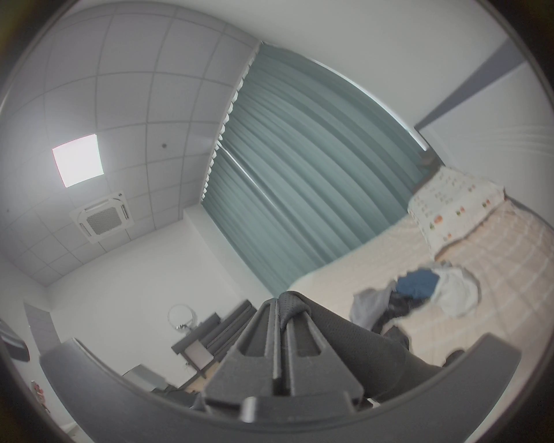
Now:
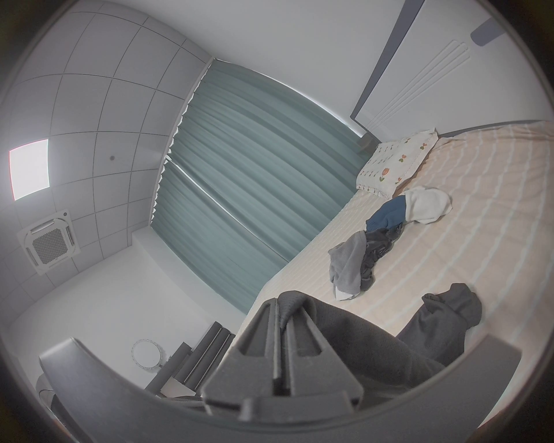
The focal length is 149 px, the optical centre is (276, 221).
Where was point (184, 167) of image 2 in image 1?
[235, 155]
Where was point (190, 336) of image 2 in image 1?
[222, 307]
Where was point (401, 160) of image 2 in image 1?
[457, 213]
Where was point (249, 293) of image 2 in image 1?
[282, 280]
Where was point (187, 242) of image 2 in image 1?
[233, 223]
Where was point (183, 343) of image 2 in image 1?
[215, 313]
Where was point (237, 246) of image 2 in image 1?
[278, 237]
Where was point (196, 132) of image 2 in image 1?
[247, 122]
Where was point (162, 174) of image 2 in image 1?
[213, 159]
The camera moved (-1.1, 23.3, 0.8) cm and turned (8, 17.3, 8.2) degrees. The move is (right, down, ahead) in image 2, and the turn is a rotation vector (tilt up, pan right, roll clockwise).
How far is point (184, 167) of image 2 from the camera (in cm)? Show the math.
Same point in image 1: (235, 155)
Lens distortion: too large to triangulate
Depth ~ 199.3 cm
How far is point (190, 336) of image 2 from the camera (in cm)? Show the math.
Same point in image 1: (222, 307)
Lens distortion: too large to triangulate
Depth ~ 199.6 cm
